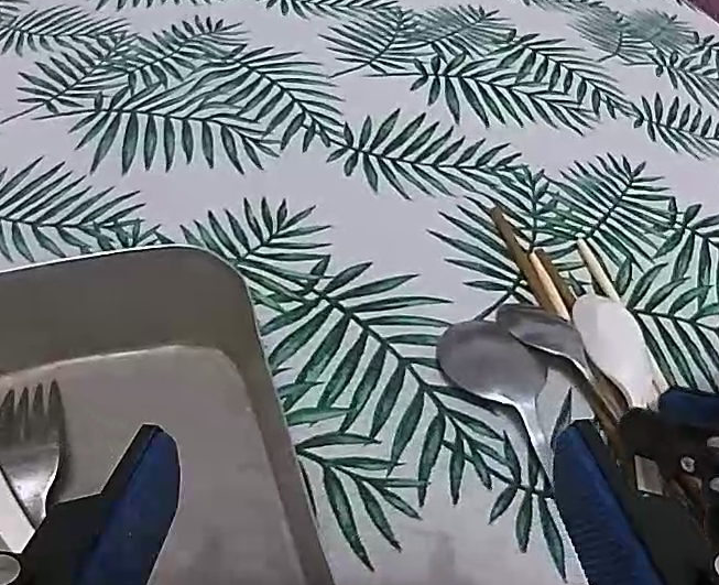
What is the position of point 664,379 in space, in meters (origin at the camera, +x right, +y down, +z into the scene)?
(0.131, 0.038, 0.269)

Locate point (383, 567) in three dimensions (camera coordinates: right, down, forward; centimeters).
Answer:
(0.8, 9.3, 21.5)

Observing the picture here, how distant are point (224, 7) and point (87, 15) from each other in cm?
10.6

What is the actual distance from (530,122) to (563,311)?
0.15 metres

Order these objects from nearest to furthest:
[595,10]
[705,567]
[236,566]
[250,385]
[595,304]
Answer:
[705,567]
[236,566]
[250,385]
[595,304]
[595,10]

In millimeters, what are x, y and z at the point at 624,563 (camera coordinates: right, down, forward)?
(36, 37, 82)

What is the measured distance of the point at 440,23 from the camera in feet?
1.58

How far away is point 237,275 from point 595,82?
340 millimetres

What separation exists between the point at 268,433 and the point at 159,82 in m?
0.26

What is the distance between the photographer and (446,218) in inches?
13.12

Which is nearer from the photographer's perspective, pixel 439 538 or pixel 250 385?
pixel 439 538

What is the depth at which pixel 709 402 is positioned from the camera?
0.737ft

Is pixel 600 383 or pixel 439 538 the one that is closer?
pixel 439 538

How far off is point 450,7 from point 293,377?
1.208 feet

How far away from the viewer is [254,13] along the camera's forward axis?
1.524 feet

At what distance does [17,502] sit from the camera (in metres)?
0.19

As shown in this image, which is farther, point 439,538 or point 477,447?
point 477,447

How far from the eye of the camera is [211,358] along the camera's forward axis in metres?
0.26

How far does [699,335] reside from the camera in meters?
0.30

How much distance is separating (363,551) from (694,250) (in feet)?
0.80

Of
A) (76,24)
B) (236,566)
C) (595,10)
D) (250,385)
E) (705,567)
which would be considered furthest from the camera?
(595,10)

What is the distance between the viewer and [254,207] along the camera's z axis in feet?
1.07

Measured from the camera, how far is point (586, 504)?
0.10 m
